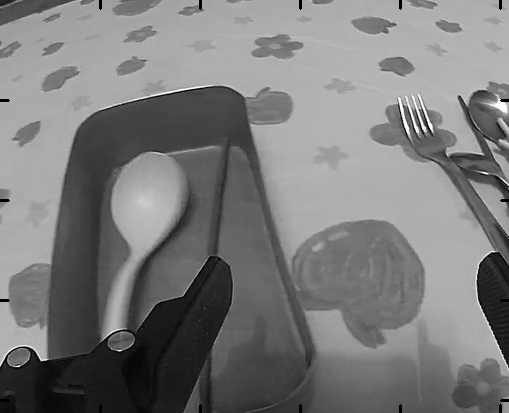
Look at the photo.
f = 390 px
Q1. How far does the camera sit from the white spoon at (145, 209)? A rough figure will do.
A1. 245 millimetres

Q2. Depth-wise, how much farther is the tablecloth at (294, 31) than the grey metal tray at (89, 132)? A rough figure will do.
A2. 157 millimetres

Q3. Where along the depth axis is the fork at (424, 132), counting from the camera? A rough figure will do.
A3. 287 millimetres

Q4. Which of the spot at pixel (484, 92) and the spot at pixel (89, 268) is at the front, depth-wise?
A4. the spot at pixel (89, 268)

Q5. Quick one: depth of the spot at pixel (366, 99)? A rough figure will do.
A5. 324 millimetres

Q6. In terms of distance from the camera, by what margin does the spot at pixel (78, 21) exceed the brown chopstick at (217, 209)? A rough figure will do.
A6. 257 millimetres

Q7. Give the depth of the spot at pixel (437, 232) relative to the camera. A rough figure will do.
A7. 233 millimetres

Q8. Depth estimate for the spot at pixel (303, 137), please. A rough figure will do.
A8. 301 millimetres

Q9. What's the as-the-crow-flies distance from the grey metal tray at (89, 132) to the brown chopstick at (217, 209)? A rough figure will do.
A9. 107 millimetres

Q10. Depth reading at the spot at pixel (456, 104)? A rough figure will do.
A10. 310 millimetres

